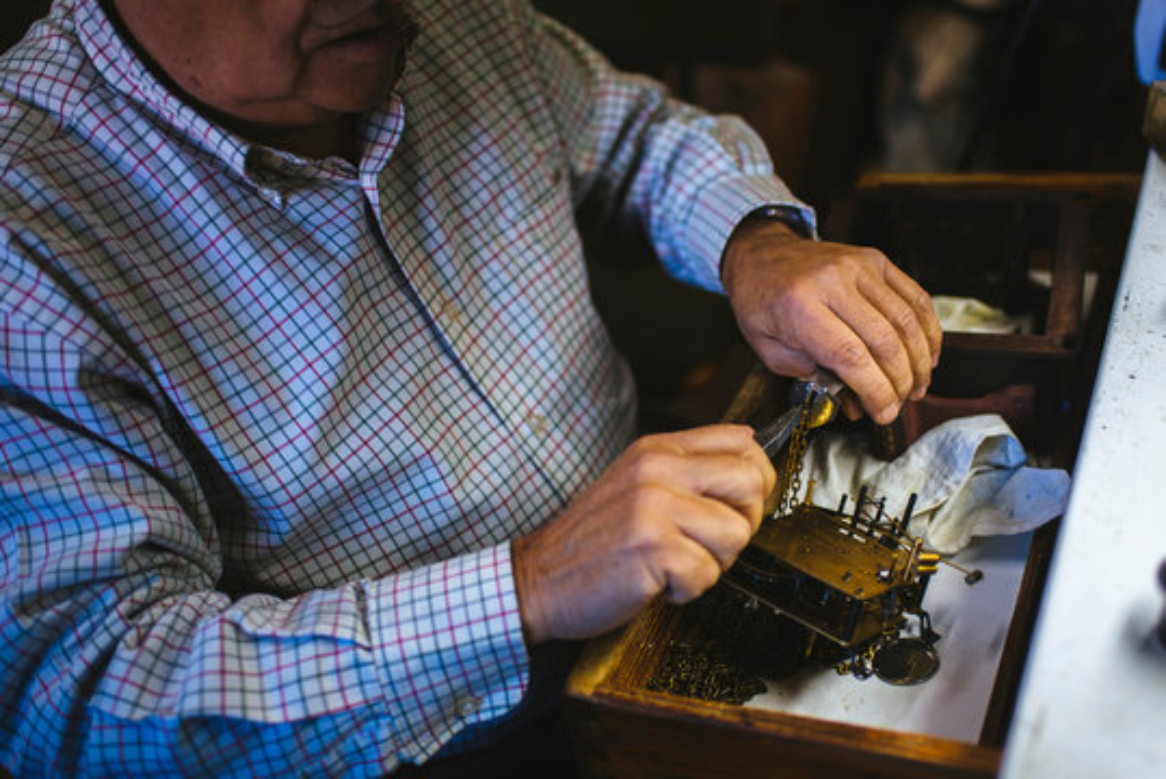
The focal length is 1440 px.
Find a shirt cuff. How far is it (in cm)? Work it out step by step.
Pixel: (448, 648)
Opposite edges: (420, 760), (468, 555)
Size in the image = sqrt((468 - 420)^2 + (760 - 555)^2) = 211 px
Physical size: about 9.5 cm
Depth = focal length * physical size / size in the image = 1440 * 9.5 / 211 = 64.8 cm
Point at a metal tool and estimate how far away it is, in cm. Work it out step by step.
Pixel: (795, 414)
Opposite edges: (762, 446), (840, 379)
Size in the image = sqrt((840 - 762)^2 + (446 - 379)^2) = 103 px
Physical size: about 5.0 cm
Depth = focal length * physical size / size in the image = 1440 * 5.0 / 103 = 69.9 cm
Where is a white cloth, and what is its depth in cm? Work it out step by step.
Pixel: (944, 481)
Opposite edges: (803, 466), (1067, 494)
Size in the image = sqrt((1067 - 803)^2 + (494 - 466)^2) = 265 px
Physical size: about 13.1 cm
Depth = focal length * physical size / size in the image = 1440 * 13.1 / 265 = 71.2 cm
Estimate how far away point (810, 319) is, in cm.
72.3
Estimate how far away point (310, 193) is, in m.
0.725
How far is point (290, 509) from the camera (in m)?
0.710
